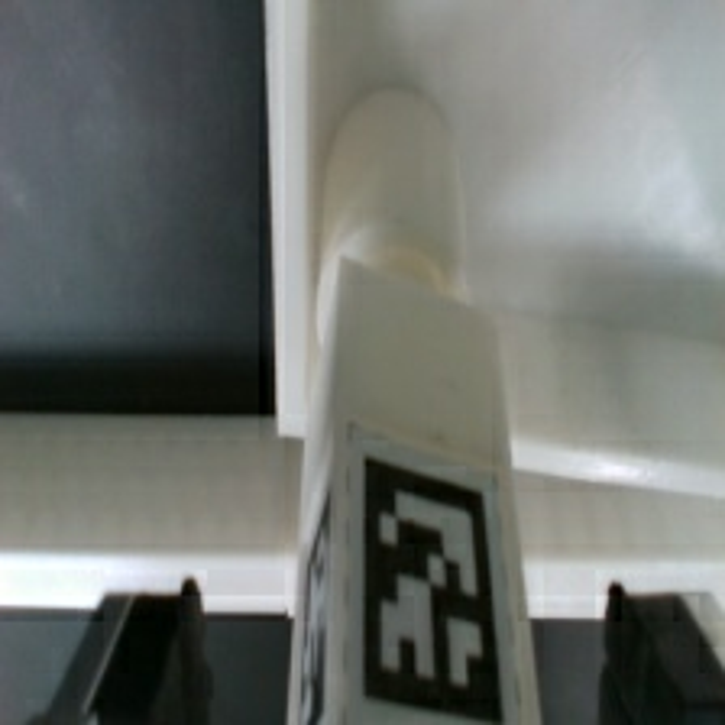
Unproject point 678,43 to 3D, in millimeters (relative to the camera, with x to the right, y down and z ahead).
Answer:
(66, -37, 108)

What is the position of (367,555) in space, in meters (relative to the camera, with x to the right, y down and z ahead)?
(0.000, 0.016, 0.074)

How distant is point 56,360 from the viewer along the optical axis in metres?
0.164

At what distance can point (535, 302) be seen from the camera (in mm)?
141

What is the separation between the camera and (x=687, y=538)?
0.152 meters

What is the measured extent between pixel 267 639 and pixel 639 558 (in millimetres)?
164

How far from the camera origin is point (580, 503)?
0.513ft

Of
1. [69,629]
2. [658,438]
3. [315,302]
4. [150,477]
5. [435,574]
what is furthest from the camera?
[69,629]

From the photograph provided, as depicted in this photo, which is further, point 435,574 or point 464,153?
point 464,153

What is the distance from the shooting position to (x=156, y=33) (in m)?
0.115

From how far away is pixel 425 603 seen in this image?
0.243 ft

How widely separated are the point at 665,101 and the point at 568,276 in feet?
0.107

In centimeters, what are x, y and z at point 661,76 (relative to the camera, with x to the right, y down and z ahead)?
(6.4, -3.4, 11.2)

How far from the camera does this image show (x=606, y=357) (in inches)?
5.56

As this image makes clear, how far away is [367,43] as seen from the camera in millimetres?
110

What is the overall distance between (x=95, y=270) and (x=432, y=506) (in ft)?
0.372

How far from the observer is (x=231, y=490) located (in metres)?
0.162

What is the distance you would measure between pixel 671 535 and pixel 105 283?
17.1 cm

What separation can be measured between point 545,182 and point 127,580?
0.139m

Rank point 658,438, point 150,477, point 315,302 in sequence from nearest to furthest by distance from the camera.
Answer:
point 315,302 < point 658,438 < point 150,477

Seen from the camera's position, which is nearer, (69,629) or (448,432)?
(448,432)

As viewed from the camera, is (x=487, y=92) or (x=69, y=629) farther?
(x=69, y=629)

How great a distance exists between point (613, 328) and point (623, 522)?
35mm
